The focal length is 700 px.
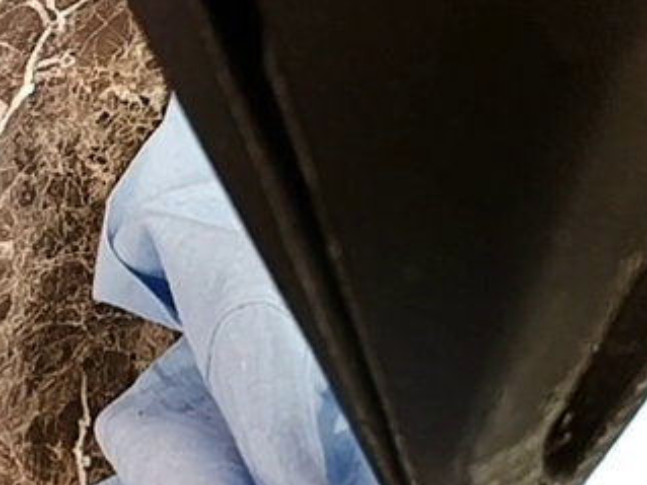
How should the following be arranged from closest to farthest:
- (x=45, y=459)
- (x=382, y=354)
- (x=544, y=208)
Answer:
(x=544, y=208)
(x=382, y=354)
(x=45, y=459)

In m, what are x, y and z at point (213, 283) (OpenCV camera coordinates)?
(-0.027, 0.010, 0.169)

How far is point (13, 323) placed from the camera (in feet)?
0.967

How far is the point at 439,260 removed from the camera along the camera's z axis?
0.035m

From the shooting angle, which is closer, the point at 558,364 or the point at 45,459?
the point at 558,364

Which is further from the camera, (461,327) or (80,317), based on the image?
(80,317)

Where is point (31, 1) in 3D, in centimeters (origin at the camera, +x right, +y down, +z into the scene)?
(-16.2, -13.2, 34.6)

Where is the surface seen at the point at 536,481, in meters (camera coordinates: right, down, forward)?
(0.021, 0.024, 0.064)

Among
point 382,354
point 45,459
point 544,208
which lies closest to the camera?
point 544,208

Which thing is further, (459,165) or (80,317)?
(80,317)

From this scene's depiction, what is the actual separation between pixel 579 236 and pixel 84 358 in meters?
0.294

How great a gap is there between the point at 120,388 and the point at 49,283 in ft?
0.194

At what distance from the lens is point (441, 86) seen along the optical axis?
1.03 inches

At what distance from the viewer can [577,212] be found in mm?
26

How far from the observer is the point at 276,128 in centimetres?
4.5

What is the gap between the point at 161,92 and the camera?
33.3 centimetres

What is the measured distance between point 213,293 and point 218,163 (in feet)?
0.385

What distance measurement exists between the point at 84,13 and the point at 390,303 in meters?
0.354

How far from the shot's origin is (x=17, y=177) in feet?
1.035

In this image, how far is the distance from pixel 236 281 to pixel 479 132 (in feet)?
0.458

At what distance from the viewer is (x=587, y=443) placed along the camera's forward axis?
69mm

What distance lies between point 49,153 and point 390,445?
0.299 meters

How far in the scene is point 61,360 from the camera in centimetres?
29.2
